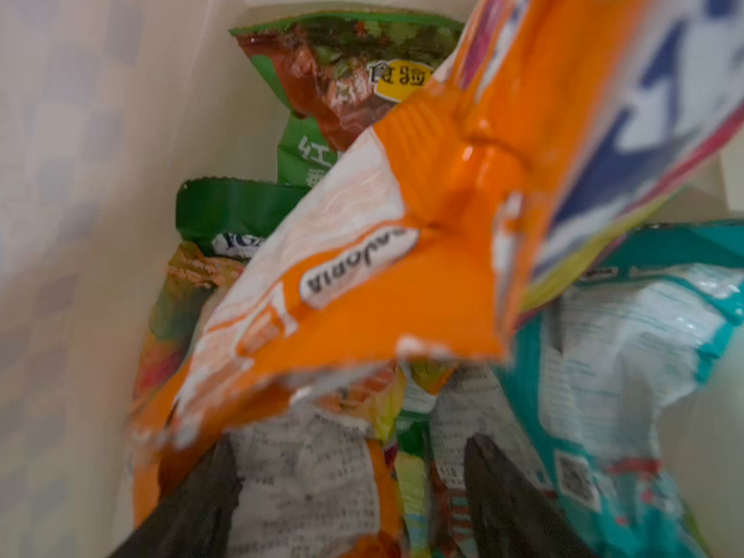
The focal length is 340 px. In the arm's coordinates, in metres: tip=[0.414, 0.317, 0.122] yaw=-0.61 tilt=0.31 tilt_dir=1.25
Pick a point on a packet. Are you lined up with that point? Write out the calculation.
Packet: pixel (341, 63)
Spot straight below the gripper: (354, 446)
Offset right in the picture ≈ -0.010 m
Offset up in the picture ≈ 0.110 m
Picture right, in the arm's axes = (cos(yaw), sin(yaw)) = (cos(-0.61), sin(-0.61)) = (0.820, -0.573)
Picture up, in the arm's axes = (-sin(yaw), cos(yaw)) = (0.573, 0.820)
Move = offset right × picture right + offset up × picture up = -0.010 × (0.820, -0.573) + 0.110 × (0.573, 0.820) = (0.055, 0.096) m
Goal = tip + move = (0.414, 0.317) + (0.055, 0.096) = (0.469, 0.413) m
Length of the move = √(0.055² + 0.096²) = 0.111 m
Lined up (within 0.02 m)? 0.111 ≥ 0.02, so no
